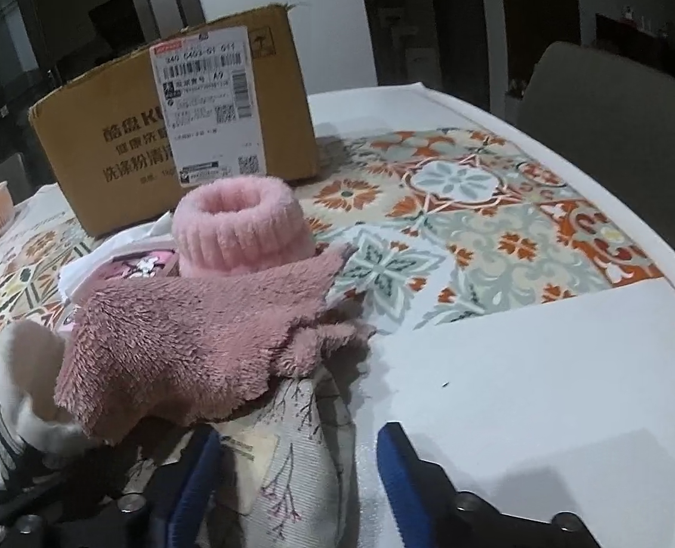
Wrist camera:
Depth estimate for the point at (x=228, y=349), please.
11.4 centimeters
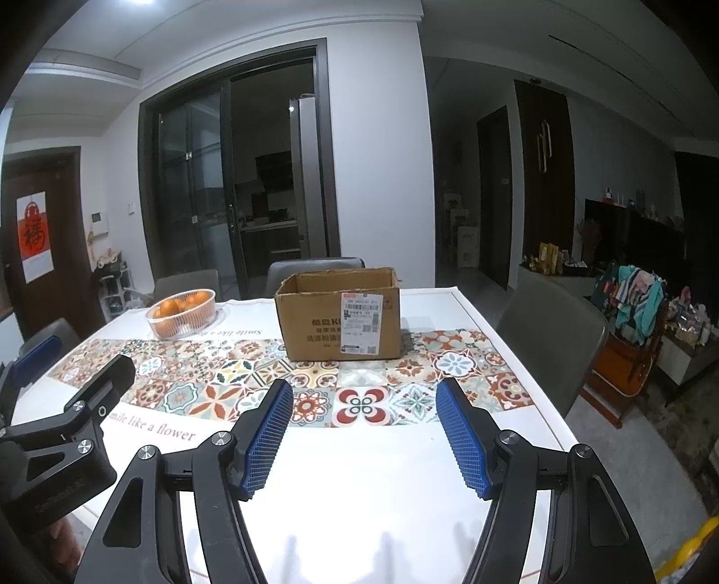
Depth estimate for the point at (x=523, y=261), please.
236.2 centimeters
